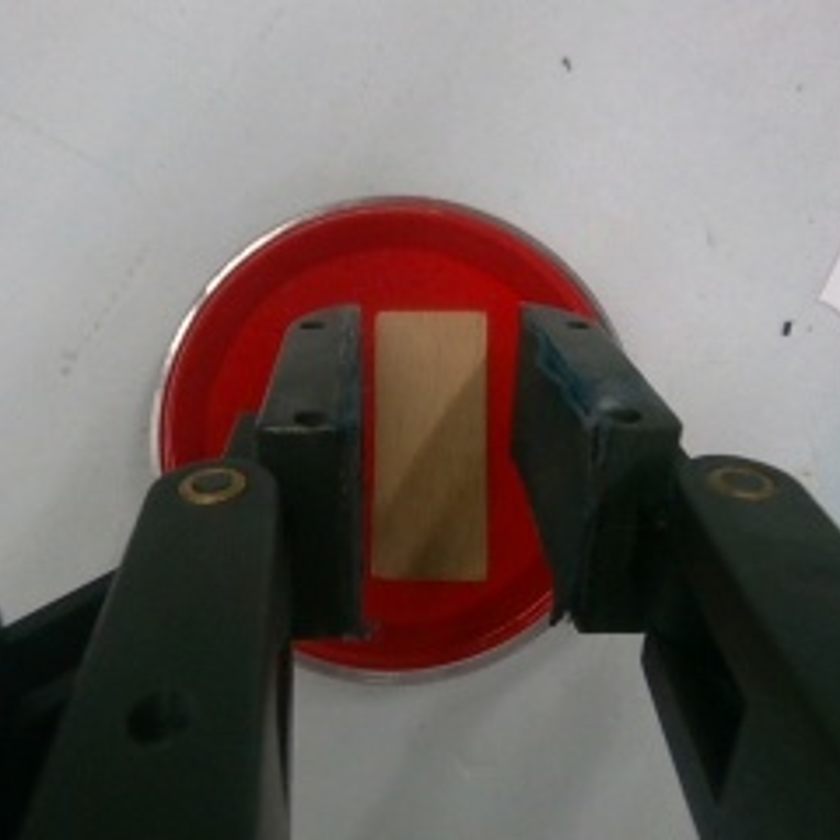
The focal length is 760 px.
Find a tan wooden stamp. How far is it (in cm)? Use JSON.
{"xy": [432, 449], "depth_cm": 9.7}
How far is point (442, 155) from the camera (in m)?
0.143
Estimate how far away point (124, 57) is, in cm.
14.9
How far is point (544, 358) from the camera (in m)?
0.095
